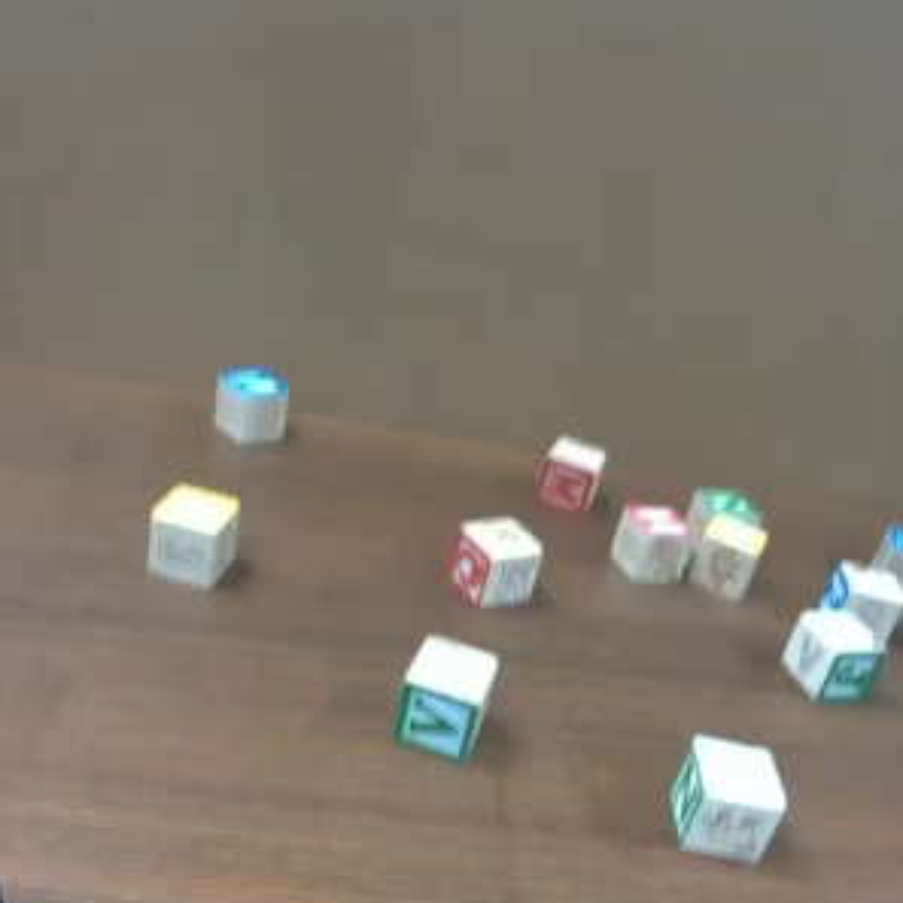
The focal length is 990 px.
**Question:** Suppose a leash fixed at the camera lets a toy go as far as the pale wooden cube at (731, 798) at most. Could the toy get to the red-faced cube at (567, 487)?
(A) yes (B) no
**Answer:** B

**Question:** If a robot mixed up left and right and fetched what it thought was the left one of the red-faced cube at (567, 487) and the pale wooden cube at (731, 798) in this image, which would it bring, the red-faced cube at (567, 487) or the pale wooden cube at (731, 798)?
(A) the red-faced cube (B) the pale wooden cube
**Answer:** B

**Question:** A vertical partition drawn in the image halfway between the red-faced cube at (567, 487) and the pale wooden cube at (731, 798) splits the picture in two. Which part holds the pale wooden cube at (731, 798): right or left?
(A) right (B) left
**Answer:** A

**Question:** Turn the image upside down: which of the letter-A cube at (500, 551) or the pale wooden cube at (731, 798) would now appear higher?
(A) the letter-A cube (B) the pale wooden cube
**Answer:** B

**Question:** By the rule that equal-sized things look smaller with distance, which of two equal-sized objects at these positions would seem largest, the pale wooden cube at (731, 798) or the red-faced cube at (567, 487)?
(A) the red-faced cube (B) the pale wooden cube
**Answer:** B

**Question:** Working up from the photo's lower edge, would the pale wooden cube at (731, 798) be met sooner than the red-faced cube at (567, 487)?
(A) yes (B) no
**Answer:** A

